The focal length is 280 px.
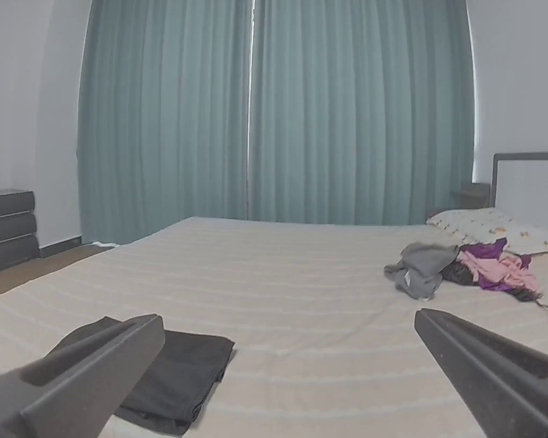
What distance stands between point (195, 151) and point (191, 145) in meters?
0.065

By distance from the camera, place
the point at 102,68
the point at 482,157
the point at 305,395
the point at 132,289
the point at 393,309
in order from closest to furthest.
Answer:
the point at 305,395 < the point at 393,309 < the point at 132,289 < the point at 482,157 < the point at 102,68

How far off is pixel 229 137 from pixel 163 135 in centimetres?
55.9

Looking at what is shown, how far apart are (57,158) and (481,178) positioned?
3336 mm

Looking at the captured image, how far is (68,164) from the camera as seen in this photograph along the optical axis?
2.088m

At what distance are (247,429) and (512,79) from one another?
1.993m

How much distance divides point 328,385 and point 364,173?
5.443ft

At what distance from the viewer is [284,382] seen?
0.446 meters

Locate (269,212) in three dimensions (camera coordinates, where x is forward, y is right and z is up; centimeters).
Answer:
(204.3, -3.4, 4.7)

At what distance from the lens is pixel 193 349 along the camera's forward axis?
50.2 cm

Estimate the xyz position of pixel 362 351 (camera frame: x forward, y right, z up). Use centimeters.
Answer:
(51.9, 17.2, -26.6)

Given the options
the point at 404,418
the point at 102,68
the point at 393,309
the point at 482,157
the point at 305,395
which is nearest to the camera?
the point at 404,418

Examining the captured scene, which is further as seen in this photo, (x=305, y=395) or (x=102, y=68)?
(x=102, y=68)

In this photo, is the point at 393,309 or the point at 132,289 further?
the point at 132,289

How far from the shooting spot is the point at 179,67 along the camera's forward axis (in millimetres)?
1902

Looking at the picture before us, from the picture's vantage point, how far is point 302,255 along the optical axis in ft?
3.618

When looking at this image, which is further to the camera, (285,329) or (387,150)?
(387,150)

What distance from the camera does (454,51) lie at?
158.0 cm

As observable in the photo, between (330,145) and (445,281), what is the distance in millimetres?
1306

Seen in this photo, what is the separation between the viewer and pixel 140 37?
6.221ft

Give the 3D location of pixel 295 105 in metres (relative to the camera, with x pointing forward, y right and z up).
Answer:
(1.845, 0.155, 0.796)

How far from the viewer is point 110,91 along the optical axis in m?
2.032

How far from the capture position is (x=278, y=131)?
190.2cm
